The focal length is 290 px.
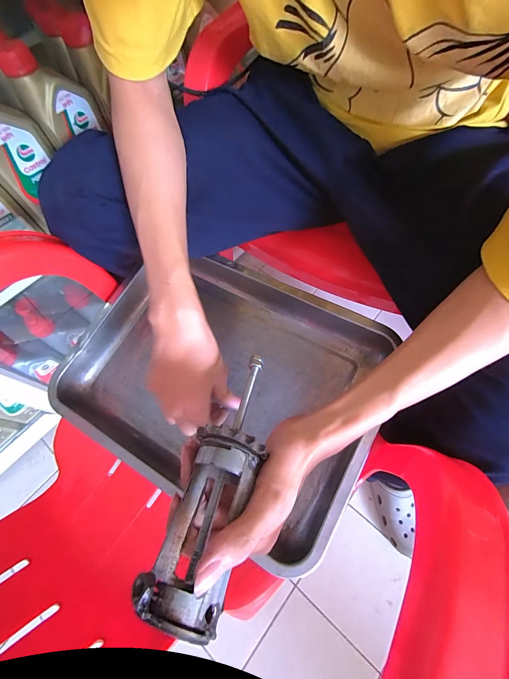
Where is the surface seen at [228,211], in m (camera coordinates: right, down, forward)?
(-0.037, -0.183, 0.409)

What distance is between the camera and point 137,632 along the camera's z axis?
0.281 meters

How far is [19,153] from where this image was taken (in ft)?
1.363

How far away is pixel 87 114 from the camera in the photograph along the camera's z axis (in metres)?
0.448

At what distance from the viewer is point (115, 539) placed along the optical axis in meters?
0.350

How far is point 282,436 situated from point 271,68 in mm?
469

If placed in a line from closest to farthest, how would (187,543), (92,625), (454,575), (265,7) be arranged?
1. (454,575)
2. (187,543)
3. (265,7)
4. (92,625)

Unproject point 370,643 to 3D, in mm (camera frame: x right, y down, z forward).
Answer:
(229, 603, 570)

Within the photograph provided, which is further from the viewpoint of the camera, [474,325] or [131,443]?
[131,443]

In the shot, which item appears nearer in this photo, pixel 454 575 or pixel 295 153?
pixel 454 575

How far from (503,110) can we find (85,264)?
0.543 metres

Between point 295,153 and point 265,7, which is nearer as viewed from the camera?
point 265,7

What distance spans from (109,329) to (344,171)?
1.244 feet

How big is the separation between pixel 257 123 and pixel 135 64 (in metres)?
0.177

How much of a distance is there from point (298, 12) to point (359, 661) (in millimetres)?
1001

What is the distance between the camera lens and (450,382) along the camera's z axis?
23.0 cm

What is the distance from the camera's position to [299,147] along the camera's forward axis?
374 millimetres

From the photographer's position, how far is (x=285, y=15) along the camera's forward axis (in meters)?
0.240

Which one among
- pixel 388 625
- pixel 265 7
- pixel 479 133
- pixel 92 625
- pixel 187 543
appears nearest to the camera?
pixel 187 543

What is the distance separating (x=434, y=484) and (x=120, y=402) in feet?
1.237

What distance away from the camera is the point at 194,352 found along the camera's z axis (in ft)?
0.928

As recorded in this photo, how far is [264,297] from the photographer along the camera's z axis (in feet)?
1.407

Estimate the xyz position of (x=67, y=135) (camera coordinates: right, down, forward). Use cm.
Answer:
(-28.8, -31.4, 44.2)
